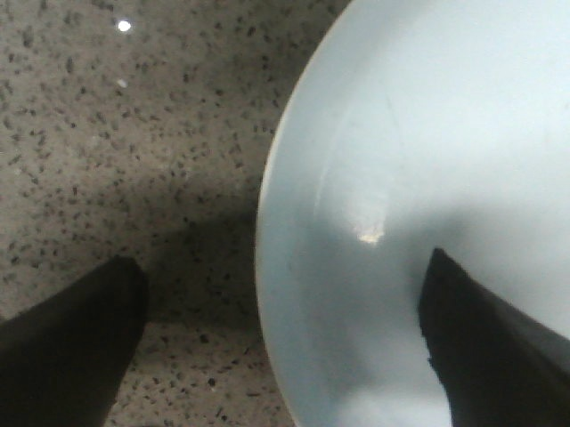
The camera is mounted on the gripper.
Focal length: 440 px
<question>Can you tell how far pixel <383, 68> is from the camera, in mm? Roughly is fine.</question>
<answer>Around 112 millimetres</answer>
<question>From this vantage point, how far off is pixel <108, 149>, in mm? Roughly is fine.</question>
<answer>Around 124 millimetres</answer>
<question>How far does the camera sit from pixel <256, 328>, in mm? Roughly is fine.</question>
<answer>Around 127 millimetres</answer>
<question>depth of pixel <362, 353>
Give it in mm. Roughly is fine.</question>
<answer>Around 126 millimetres</answer>
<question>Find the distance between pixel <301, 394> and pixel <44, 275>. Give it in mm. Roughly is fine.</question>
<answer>Around 80 millimetres</answer>
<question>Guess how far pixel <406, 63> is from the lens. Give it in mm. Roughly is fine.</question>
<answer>Around 113 millimetres</answer>
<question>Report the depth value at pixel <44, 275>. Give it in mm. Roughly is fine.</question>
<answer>Around 127 millimetres</answer>
